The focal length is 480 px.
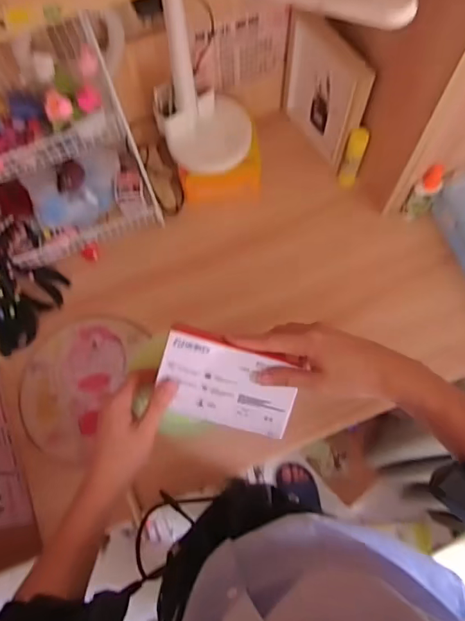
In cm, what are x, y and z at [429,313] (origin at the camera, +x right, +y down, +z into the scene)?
(33.0, 0.5, 79.6)

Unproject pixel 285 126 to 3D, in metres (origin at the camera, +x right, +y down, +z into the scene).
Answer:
(0.101, -0.350, 0.904)

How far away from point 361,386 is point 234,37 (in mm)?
579

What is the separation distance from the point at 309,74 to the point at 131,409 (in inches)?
24.19

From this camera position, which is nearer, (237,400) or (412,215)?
(237,400)

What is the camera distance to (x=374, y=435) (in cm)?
140.6

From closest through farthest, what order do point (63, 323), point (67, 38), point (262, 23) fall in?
point (67, 38), point (262, 23), point (63, 323)

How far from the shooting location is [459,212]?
0.786 m

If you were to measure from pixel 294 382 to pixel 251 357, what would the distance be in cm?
5.1

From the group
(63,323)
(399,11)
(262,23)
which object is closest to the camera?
(399,11)

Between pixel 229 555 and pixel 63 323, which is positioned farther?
pixel 63 323

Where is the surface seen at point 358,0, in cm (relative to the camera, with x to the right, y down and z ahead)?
(11.6, -28.6, 43.9)

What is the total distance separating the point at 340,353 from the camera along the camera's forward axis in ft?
1.476

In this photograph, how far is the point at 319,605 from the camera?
1.202ft

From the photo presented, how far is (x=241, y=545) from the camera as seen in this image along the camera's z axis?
46.6 centimetres

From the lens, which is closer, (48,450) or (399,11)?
(399,11)

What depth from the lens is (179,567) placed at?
1.784ft

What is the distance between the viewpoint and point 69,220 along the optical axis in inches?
29.47

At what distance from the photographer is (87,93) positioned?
629 millimetres

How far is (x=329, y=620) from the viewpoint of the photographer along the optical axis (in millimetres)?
352

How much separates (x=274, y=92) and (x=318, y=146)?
0.126 meters

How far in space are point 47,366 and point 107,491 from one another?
1.265ft

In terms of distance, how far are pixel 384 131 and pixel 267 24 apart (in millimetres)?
246
